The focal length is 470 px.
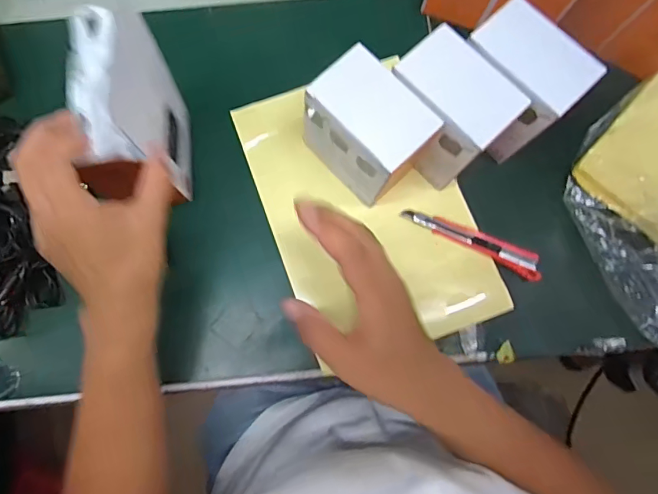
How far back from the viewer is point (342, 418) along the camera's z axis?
1.643 feet

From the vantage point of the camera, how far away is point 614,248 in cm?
45.4

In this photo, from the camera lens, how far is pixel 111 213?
0.302 m

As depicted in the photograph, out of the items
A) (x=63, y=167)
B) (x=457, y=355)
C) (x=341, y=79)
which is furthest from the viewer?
(x=457, y=355)

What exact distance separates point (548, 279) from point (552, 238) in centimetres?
4.2

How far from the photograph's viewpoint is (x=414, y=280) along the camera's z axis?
0.466 m

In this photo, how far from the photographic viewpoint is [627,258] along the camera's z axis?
0.448 meters

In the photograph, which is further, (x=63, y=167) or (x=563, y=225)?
(x=563, y=225)

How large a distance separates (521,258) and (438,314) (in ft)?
0.317

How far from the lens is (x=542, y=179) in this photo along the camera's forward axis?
0.485m

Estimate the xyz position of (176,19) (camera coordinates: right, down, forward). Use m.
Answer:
(-0.168, -0.251, 0.485)

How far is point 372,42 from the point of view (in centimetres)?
53.6

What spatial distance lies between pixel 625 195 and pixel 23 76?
2.067ft

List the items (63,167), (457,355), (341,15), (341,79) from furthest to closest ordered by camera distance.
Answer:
(341,15) > (457,355) > (341,79) > (63,167)

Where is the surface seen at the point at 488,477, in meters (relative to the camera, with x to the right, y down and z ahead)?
(0.109, 0.157, 0.342)

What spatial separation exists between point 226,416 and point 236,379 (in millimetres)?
173

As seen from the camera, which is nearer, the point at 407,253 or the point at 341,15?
the point at 407,253

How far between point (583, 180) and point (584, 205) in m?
0.024

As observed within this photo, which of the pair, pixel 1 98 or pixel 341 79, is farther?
pixel 1 98

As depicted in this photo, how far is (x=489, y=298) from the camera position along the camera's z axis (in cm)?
46.1

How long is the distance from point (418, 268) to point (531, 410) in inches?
33.75

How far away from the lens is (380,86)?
0.371 m

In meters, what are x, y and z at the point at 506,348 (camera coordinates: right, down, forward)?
(0.165, 0.093, 0.455)
